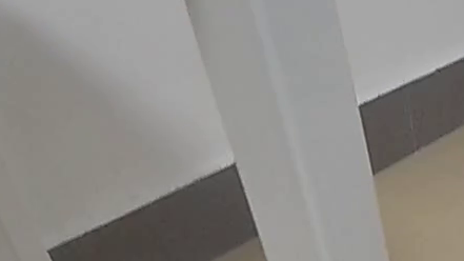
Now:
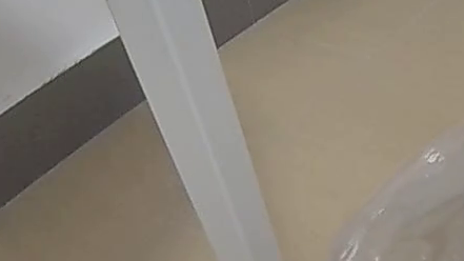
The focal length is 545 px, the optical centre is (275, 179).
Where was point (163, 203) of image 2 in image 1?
out of view
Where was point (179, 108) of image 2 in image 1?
[300, 246]
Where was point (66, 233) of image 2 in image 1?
out of view
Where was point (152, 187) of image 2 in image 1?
out of view
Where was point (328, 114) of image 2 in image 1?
out of view
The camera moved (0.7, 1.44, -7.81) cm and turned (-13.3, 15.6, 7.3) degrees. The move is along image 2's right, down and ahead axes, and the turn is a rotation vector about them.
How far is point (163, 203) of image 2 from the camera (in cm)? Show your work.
Match in image 1: out of view, so can't triangulate
Estimated depth ≈ 53.4 cm
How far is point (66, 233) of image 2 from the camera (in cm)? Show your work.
Match in image 1: out of view, so can't triangulate
Estimated depth ≈ 53.2 cm
